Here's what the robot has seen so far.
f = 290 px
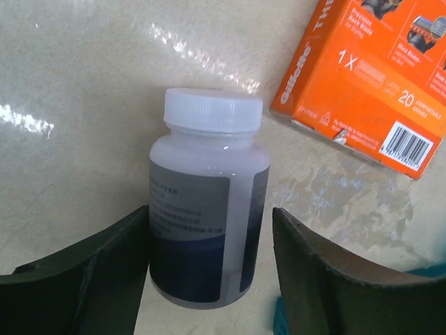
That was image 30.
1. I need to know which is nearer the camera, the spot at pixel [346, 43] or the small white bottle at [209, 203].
small white bottle at [209, 203]
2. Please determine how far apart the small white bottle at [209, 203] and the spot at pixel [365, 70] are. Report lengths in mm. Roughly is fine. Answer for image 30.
97
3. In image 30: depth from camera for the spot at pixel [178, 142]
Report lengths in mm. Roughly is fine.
104
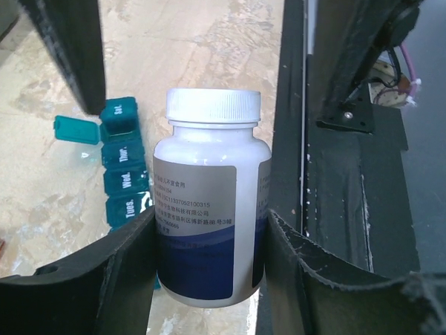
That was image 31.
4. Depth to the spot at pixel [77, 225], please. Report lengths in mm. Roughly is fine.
267
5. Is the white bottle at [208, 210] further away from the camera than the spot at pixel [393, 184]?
No
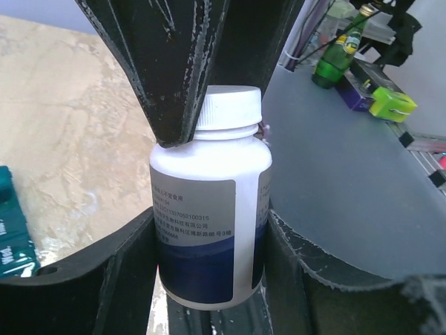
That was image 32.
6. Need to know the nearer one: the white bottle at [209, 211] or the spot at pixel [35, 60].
white bottle at [209, 211]
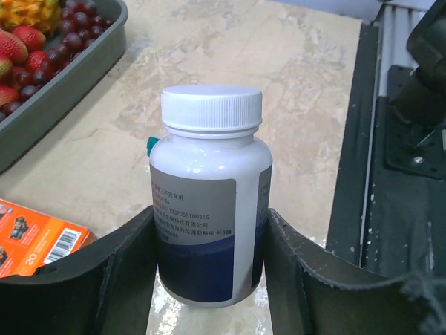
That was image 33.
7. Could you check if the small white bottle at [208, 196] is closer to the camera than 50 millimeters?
No
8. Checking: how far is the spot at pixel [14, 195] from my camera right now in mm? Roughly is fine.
328
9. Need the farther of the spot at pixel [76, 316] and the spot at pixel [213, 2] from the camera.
spot at pixel [213, 2]
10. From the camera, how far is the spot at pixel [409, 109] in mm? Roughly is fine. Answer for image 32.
674
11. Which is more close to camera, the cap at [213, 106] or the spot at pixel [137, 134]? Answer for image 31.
cap at [213, 106]
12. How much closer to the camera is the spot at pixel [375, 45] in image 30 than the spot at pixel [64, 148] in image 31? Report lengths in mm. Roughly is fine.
173
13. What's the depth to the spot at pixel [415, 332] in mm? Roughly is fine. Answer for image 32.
34
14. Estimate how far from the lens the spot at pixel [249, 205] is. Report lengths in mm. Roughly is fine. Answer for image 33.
107
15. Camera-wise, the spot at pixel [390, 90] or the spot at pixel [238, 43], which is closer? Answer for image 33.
spot at pixel [390, 90]
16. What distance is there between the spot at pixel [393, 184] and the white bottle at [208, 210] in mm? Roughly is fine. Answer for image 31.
284
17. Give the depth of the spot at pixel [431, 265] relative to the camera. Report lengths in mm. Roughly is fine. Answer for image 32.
422
